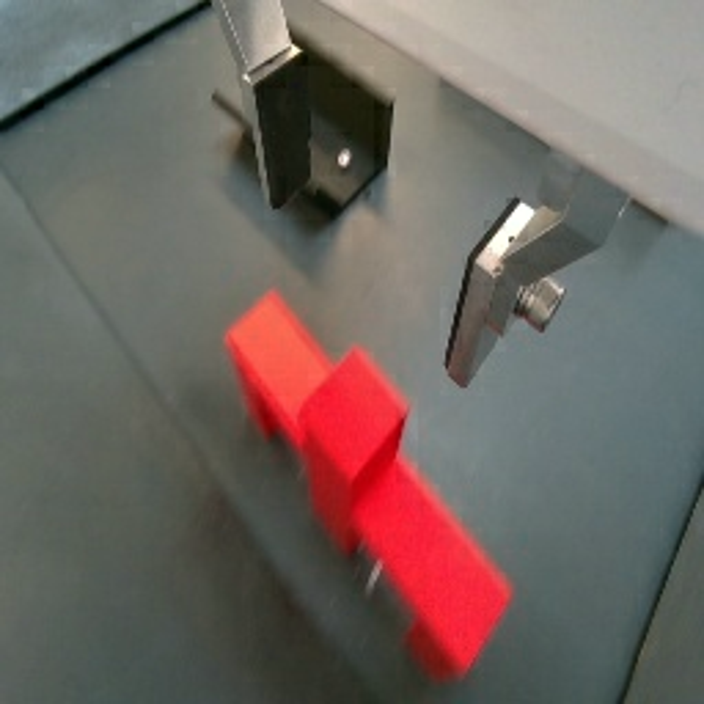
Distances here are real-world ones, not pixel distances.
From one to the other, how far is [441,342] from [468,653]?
0.543 feet

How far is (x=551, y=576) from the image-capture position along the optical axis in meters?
0.239

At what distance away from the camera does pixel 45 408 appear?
0.218 m

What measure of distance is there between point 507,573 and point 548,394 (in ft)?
0.312

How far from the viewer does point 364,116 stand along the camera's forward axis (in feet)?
1.153

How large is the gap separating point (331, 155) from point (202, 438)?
206 millimetres

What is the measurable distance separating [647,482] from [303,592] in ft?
0.700

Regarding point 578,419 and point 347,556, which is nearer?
point 347,556

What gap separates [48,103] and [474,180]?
0.395 m

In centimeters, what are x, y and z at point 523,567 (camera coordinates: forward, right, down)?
(24.0, 10.1, 9.2)

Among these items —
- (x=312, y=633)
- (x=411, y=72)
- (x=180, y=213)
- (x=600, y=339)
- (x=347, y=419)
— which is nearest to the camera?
(x=347, y=419)

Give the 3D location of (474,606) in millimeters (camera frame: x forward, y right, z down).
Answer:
(169, 52, 76)

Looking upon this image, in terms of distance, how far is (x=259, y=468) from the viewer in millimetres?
262

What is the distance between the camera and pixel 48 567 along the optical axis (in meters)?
0.168

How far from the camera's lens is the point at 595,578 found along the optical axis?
0.782 feet

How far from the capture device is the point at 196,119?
391 mm

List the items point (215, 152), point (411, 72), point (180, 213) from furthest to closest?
point (411, 72) > point (215, 152) > point (180, 213)

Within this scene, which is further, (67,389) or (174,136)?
(174,136)

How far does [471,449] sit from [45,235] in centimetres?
33.7

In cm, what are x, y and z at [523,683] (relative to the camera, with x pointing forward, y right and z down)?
(21.8, 9.2, 12.8)

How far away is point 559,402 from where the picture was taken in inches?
11.08

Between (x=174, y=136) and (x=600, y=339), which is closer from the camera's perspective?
(x=600, y=339)

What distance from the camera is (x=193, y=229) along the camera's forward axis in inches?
13.33
